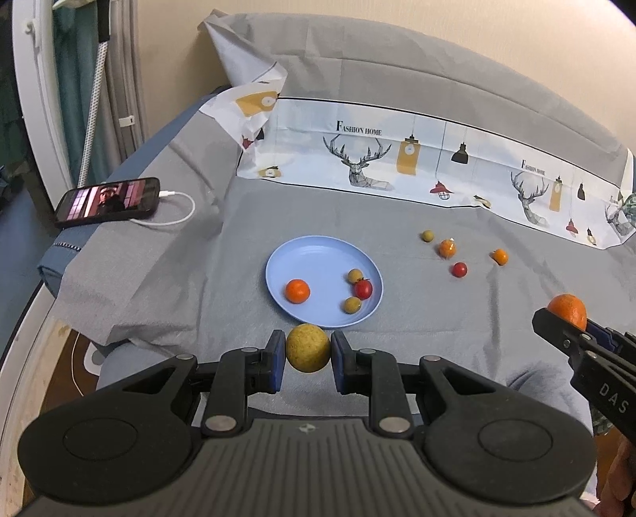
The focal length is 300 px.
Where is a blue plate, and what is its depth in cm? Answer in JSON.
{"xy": [321, 261], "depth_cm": 53.1}
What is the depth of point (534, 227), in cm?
74.0
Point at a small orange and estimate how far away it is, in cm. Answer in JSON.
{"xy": [297, 291], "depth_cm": 45.2}
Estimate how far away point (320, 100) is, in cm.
69.6
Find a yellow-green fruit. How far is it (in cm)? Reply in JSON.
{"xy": [308, 348], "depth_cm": 12.5}
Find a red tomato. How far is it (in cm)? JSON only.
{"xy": [363, 288], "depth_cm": 47.8}
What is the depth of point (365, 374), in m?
0.095
